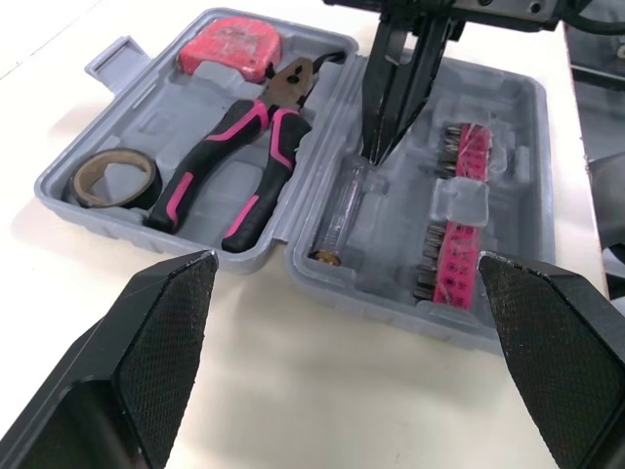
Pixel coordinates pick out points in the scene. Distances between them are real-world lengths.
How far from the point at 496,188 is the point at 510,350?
0.147 metres

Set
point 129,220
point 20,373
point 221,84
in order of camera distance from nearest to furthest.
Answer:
point 20,373 < point 129,220 < point 221,84

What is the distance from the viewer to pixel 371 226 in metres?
0.197

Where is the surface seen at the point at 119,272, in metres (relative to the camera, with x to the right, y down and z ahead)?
(-0.090, 0.016, 0.177)

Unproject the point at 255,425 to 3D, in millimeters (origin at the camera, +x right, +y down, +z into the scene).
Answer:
(-23, 73, 149)

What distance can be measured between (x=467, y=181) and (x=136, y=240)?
171 mm

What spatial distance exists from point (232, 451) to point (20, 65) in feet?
0.955

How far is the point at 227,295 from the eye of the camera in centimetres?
17.5

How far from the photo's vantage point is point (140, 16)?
12.17 inches

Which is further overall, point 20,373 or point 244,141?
point 244,141

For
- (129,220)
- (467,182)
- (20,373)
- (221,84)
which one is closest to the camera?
(20,373)

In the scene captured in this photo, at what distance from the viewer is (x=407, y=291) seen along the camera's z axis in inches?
6.92

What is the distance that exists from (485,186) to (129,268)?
0.604 feet

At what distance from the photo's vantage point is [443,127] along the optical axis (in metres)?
0.238

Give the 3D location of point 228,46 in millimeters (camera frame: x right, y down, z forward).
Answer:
(-58, -128, 257)

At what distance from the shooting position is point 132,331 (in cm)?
6.2

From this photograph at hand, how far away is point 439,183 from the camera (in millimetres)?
208

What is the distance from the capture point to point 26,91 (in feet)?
0.816

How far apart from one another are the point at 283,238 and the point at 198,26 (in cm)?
19.1

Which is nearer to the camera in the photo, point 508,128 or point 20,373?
point 20,373

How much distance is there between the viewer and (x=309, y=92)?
0.243 m

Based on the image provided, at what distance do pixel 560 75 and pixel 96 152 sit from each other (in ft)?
1.121

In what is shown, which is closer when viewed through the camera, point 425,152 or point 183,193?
point 183,193
